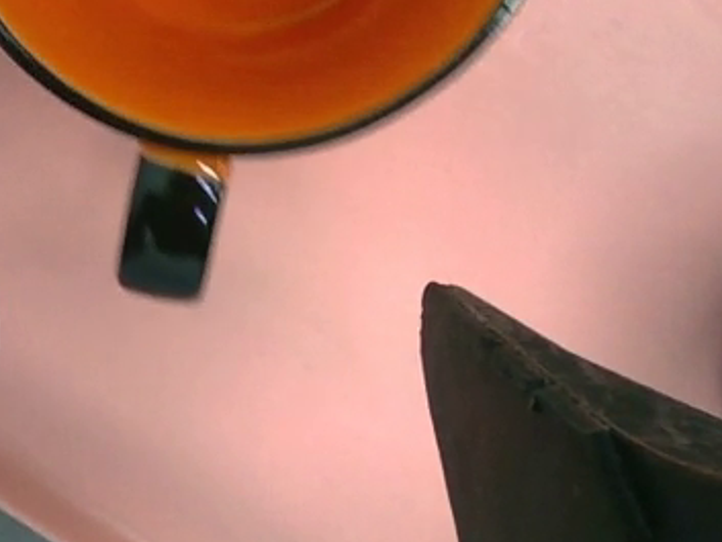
The point at column 313, row 185 appears at a camera distance of 8.6 inches.
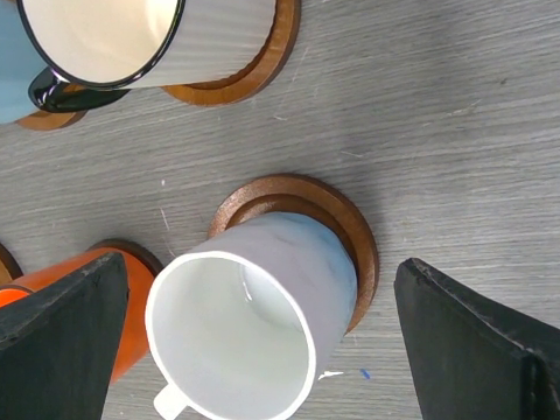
The point at column 69, row 341 appears at a camera distance of 4.2 inches.
